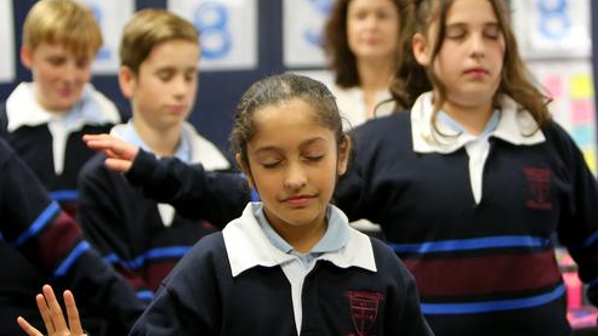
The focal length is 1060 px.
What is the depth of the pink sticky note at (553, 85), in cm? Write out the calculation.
Edges: (553, 73), (553, 100)
Physical size: about 12.4 cm
Size in pixels = 100 - 73 = 27 px
Distance = focal length * physical size / size in pixels = 1060 * 12.4 / 27 = 486.8 cm
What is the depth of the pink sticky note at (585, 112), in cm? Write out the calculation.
Edges: (584, 98), (584, 123)
Physical size: about 11.8 cm
Size in pixels = 123 - 98 = 25 px
Distance = focal length * physical size / size in pixels = 1060 * 11.8 / 25 = 500.3 cm
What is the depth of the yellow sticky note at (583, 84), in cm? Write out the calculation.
Edges: (582, 73), (582, 98)
Physical size: about 11.6 cm
Size in pixels = 98 - 73 = 25 px
Distance = focal length * physical size / size in pixels = 1060 * 11.6 / 25 = 491.8 cm
